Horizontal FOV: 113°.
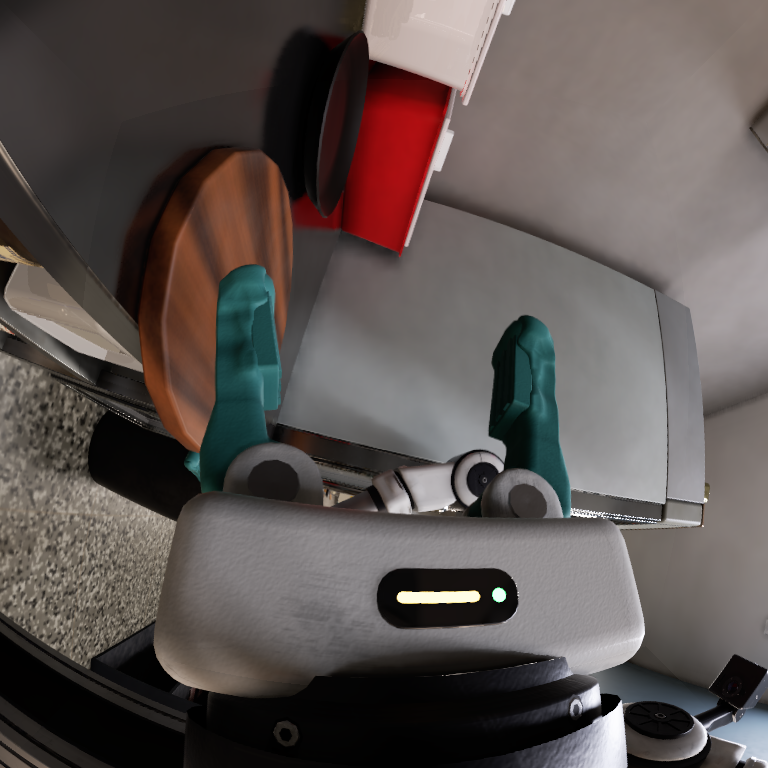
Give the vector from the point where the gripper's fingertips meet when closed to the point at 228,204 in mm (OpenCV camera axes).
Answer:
(-89, -78, 67)

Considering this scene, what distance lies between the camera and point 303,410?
2.215ft

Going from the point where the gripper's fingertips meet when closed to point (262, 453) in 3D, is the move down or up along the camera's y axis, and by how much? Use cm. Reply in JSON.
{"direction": "down", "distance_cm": 3.5}

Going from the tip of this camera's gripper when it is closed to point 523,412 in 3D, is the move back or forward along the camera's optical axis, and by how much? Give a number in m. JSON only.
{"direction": "back", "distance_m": 0.026}

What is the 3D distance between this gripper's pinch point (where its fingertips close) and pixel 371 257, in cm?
72.1

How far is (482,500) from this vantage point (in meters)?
0.075

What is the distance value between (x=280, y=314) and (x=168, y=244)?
240 millimetres

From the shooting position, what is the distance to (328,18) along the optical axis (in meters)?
0.237

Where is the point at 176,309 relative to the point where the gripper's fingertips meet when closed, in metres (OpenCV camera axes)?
(-0.104, -0.014, 0.047)

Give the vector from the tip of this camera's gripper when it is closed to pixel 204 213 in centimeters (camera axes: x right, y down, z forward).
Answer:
(-9.1, -6.2, 4.4)

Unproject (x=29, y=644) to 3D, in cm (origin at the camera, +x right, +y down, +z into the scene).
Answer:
(-49.6, 36.5, 28.8)

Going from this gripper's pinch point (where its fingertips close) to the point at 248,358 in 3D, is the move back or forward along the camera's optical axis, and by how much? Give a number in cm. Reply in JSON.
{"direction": "back", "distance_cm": 3.7}

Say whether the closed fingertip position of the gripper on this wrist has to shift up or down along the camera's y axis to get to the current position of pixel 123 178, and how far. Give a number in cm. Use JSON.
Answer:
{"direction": "up", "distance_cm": 6.0}

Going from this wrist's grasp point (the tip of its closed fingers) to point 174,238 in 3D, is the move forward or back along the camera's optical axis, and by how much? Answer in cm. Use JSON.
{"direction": "forward", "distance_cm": 2.9}

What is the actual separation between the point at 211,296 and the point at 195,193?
2.62 inches

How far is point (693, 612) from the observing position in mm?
1342

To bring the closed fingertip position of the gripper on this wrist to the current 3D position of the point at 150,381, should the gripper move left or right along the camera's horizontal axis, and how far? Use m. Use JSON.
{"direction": "left", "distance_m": 0.126}

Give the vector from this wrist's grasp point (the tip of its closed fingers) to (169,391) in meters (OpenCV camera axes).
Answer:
(-0.116, 0.026, 0.063)

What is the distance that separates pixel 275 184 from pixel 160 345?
15.5 cm

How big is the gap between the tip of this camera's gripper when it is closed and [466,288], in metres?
0.733
